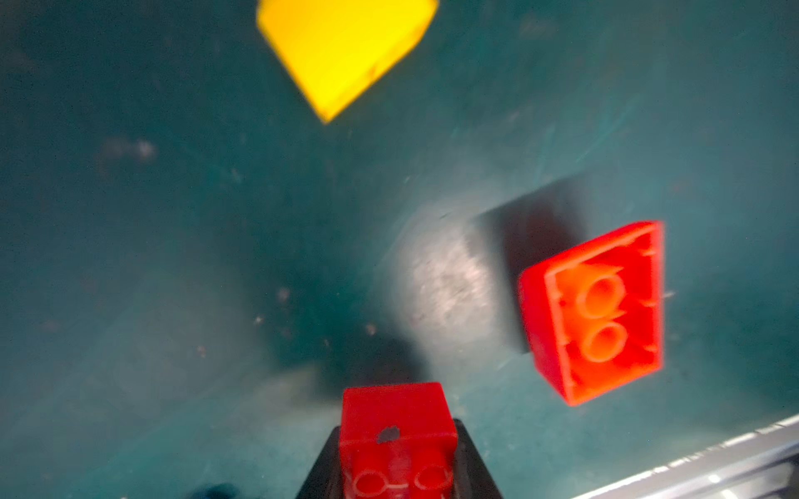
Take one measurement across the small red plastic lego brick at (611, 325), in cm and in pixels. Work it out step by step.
Physical span ≈ 4.8 cm
Opposite edges: (578, 245), (634, 379)
Span in the image = sqrt((634 - 578)^2 + (379 - 245)^2) = 145 px
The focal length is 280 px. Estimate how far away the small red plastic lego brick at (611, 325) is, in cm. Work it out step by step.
Depth = focal length * physical span / span in the image = 280 * 4.8 / 145 = 9.3 cm
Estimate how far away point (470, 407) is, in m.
0.12
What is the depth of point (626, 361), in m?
0.09
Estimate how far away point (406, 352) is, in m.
0.11
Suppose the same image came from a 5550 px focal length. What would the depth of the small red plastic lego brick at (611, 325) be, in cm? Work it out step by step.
Depth = focal length * physical span / span in the image = 5550 * 4.8 / 145 = 183.7 cm
